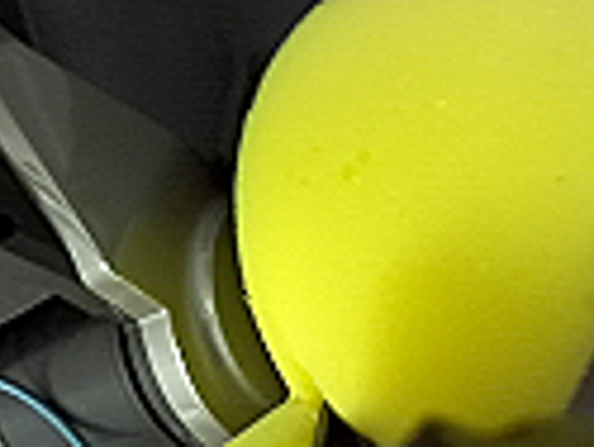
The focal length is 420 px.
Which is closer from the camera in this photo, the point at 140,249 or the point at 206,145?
the point at 140,249

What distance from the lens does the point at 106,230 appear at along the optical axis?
138 millimetres

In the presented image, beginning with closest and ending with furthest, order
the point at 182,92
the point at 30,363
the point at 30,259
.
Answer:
the point at 30,259 → the point at 30,363 → the point at 182,92

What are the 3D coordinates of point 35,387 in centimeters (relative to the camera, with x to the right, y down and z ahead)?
(-11.4, 7.1, 18.0)

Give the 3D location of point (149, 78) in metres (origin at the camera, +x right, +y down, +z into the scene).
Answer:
(-0.105, -0.103, 0.297)

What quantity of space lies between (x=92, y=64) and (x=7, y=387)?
24.4cm

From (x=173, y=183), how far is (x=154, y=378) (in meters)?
0.072

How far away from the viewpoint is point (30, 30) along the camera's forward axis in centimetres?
34.6

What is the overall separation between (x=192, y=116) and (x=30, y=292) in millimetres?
172

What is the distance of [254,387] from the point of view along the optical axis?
147 millimetres

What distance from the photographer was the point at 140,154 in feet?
0.523

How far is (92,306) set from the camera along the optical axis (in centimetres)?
14.5

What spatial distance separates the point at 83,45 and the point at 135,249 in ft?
0.857

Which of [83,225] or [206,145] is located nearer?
[83,225]

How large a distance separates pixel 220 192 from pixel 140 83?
0.176 m

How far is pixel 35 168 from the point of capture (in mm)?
137

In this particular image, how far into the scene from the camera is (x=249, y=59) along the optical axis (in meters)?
0.216

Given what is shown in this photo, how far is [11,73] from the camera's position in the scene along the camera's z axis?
14.6 cm

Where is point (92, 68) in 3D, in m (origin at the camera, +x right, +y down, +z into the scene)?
(-0.159, -0.120, 0.324)

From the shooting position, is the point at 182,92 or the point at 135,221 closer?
the point at 135,221

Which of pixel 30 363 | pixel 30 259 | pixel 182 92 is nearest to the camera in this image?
pixel 30 259

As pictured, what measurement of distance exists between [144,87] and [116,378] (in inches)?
8.58

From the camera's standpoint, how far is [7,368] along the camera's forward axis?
189 mm
